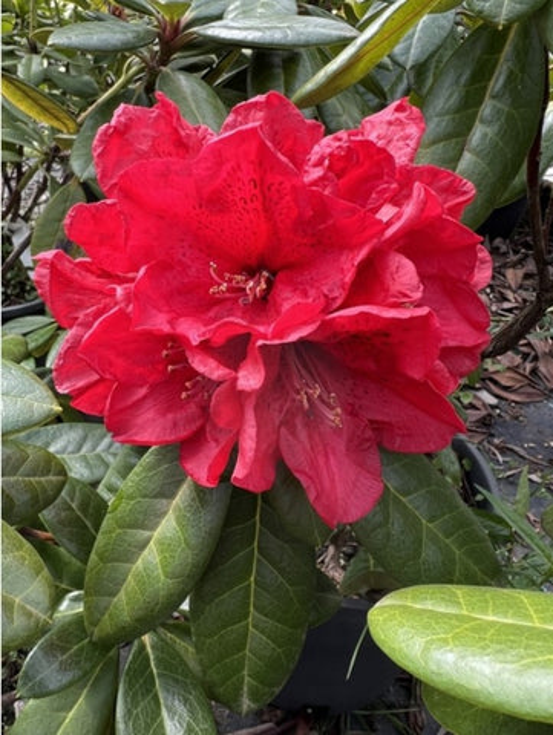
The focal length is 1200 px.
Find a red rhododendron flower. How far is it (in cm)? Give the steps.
Position in the image: (271, 294)
Opposite edges: (39, 258), (480, 349)
Span in pixels = √((480 − 39)² + (349 − 258)²) = 450 px
Physical span ≈ 15.6 cm
Distance = focal length × physical span / span in pixels = 1200 × 15.6 / 450 = 41.6 cm
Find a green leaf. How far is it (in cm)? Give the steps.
Position in the image: (251, 605)
Opposite edges: (239, 711), (262, 496)
Span in pixels = √((262 − 239)² + (711 − 496)²) = 216 px
Physical span ≈ 8.7 cm
Distance = focal length × physical span / span in pixels = 1200 × 8.7 / 216 = 48.3 cm
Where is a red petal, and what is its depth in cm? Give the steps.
Position in the image: (144, 140)
Opposite edges: (94, 158), (202, 126)
Span in pixels = √((202 − 94)² + (158 − 126)²) = 113 px
Physical span ≈ 4.0 cm
Distance = focal length × physical span / span in pixels = 1200 × 4.0 / 113 = 42.5 cm
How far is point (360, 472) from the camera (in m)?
0.434
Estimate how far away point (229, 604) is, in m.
0.482
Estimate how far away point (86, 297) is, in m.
0.441
